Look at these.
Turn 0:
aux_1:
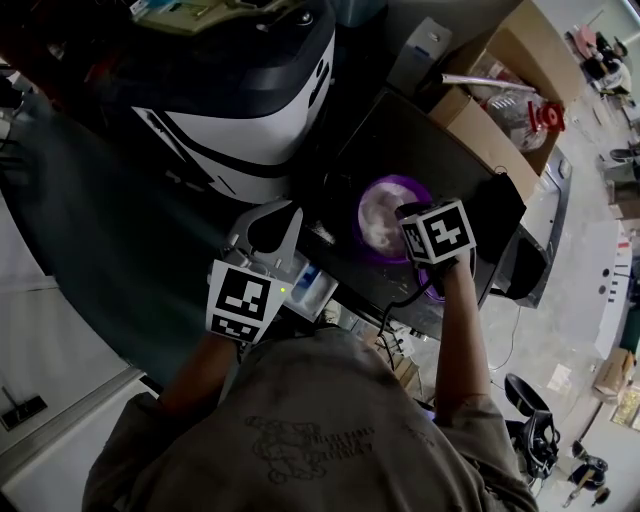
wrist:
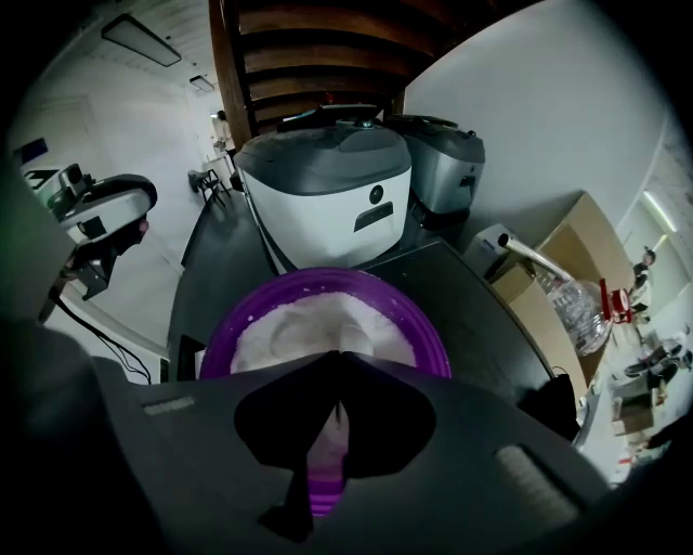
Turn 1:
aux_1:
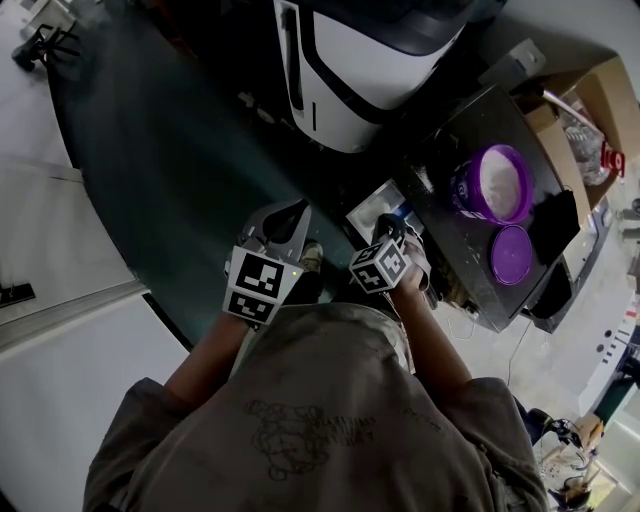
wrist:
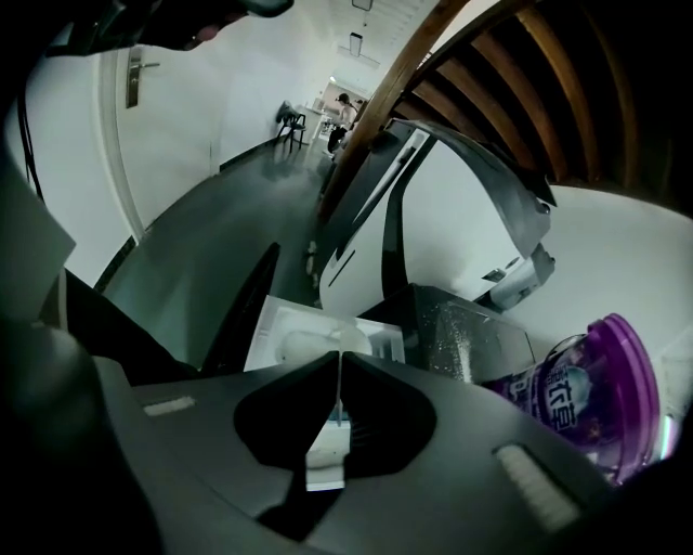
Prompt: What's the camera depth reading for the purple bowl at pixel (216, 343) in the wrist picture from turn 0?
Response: Close to 4 in.

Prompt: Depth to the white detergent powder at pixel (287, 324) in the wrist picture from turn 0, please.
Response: Estimated at 5 in.

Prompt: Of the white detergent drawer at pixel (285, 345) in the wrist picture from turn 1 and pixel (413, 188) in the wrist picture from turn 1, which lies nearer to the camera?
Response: It looks like the white detergent drawer at pixel (285, 345) in the wrist picture from turn 1 is nearer.

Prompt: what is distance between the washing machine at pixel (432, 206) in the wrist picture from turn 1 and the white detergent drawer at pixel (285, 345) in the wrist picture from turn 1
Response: Roughly 16 in in a straight line.

